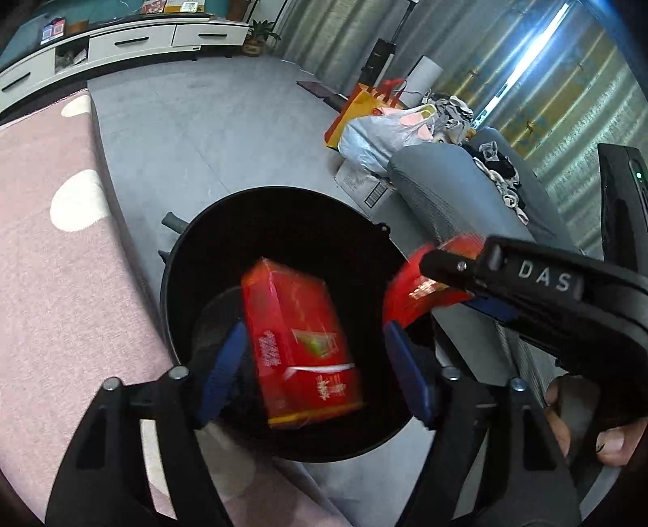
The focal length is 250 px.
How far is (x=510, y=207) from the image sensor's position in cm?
78.6

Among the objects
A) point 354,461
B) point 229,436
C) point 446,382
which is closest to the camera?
point 446,382

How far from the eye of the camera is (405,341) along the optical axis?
0.307ft

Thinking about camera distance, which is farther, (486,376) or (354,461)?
(486,376)

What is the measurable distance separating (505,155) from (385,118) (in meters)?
0.624

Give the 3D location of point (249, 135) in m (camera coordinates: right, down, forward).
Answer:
(-0.281, -0.537, 0.947)

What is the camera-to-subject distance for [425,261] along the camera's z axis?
0.142 meters

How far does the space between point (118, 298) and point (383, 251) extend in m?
0.233

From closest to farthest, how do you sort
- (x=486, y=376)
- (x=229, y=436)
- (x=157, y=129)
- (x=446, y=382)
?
1. (x=446, y=382)
2. (x=229, y=436)
3. (x=486, y=376)
4. (x=157, y=129)

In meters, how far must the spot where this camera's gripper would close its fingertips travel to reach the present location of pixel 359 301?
0.138

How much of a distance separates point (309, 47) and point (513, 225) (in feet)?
7.222

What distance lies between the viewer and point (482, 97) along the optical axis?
1.069 metres

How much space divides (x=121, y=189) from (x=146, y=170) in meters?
0.110

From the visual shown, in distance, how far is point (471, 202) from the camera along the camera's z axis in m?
0.531

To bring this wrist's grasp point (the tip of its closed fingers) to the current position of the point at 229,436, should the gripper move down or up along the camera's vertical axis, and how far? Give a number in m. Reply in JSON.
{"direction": "down", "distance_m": 0.064}

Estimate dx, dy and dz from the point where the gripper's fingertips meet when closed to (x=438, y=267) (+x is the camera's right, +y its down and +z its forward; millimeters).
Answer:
(72, -31, 2)

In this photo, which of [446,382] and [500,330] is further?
[500,330]

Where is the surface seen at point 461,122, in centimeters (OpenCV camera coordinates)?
(67.3, -63.7, 86.9)

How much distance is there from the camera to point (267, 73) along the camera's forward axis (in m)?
1.477

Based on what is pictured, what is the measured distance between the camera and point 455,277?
0.395ft

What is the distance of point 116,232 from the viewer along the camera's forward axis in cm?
14.1

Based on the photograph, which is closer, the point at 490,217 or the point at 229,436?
the point at 229,436

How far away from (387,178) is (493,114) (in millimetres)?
1046

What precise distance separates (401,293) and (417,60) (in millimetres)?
1859

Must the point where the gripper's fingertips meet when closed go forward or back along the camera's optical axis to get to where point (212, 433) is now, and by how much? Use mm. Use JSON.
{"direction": "back", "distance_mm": 25}

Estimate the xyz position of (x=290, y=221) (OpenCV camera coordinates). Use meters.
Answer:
(-0.024, -0.038, 0.239)

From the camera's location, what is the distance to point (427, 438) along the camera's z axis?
0.587 m
